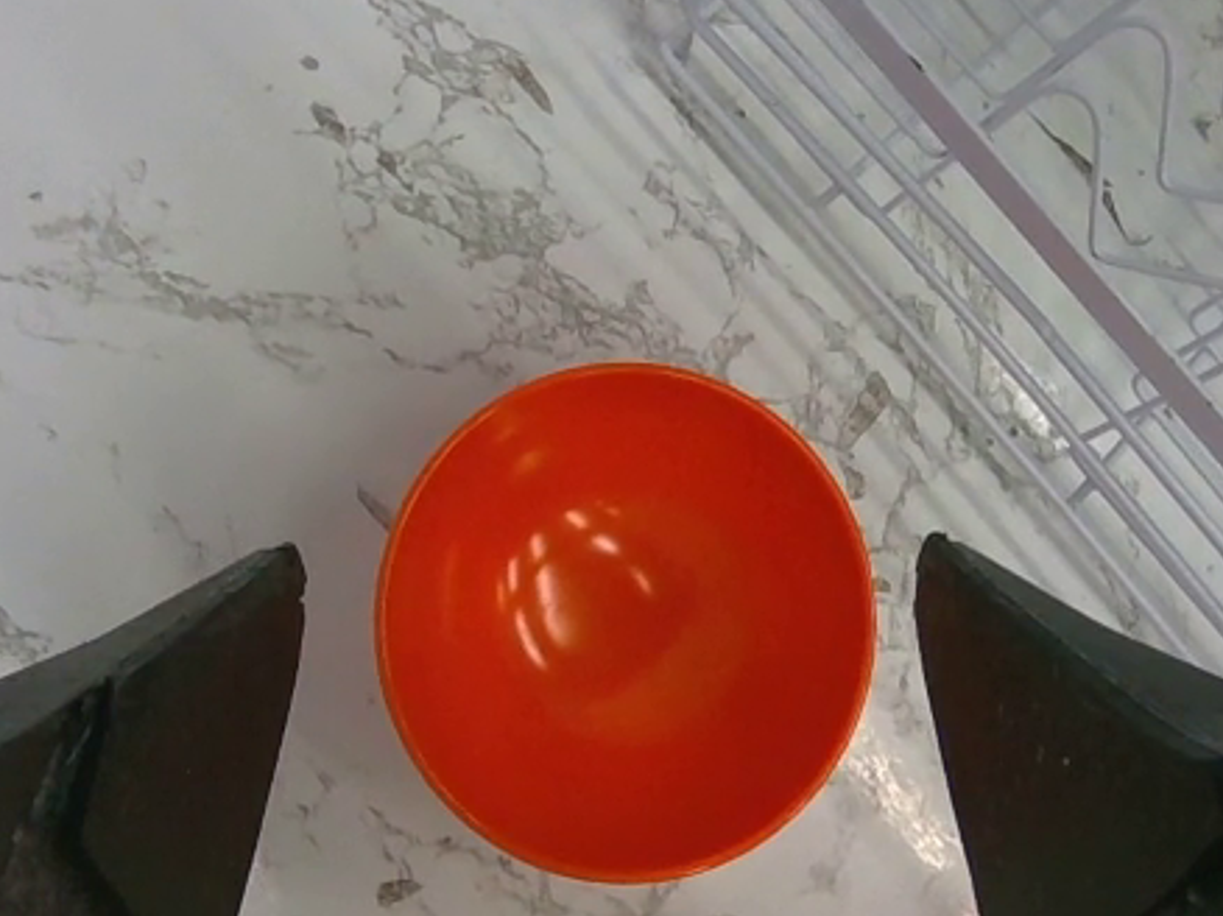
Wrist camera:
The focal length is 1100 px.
To end up at the dish rack near (1101, 54), should the glossy red-orange round bowl near (624, 612) be nudged left or right?

right

Given a maximum jaw aperture of 7 cm, is the glossy red-orange round bowl near (624, 612) narrow enough to be grasped between the jaws? Return a boolean.

False

To reach the dish rack near (1101, 54), which vertical direction in the picture must the glossy red-orange round bowl near (624, 612) travel?

up

